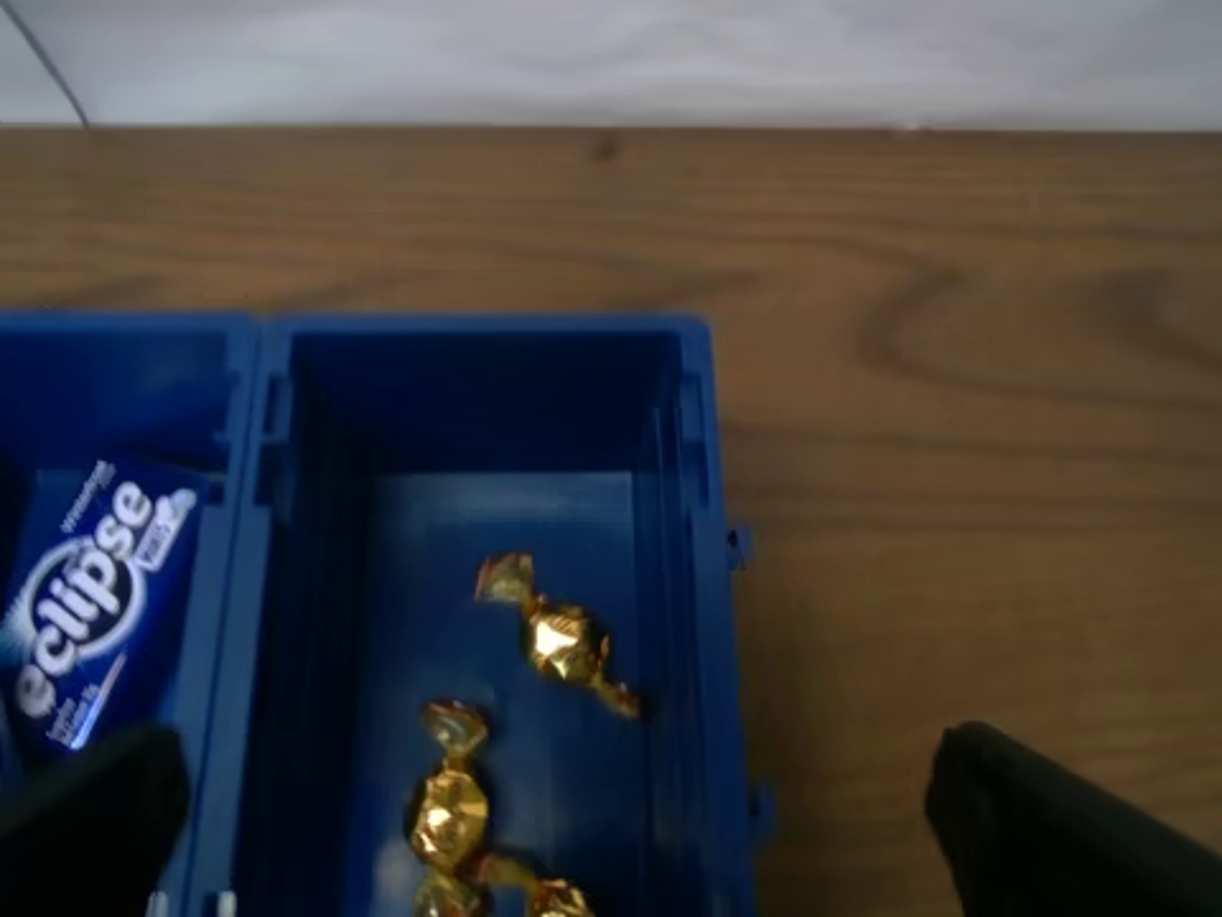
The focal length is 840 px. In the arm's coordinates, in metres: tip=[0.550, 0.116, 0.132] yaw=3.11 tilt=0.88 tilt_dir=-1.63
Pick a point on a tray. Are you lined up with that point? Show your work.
Tray: at (709, 485)
Where the gripper would land, going straight down: (554, 766)
Error right in the image ≈ 0.029 m
Error up in the image ≈ 0.052 m
Image right, in the arm's axes = (cos(yaw), sin(yaw)) = (cos(3.11), sin(3.11)) = (-1.000, 0.032)
Image up, in the arm's axes = (-sin(yaw), cos(yaw)) = (-0.032, -1.000)
Move = error right × image right + error up × image up = 0.029 × (-1.000, 0.032) + 0.052 × (-0.032, -1.000) = (-0.031, -0.051) m
New position = tip + move = (0.550, 0.116) + (-0.031, -0.051) = (0.519, 0.065) m
Distance to move = √((-0.031)² + (-0.051)²) = 0.060 m
Lined up (within 0.02 m)? 0.060 ≥ 0.02, so no
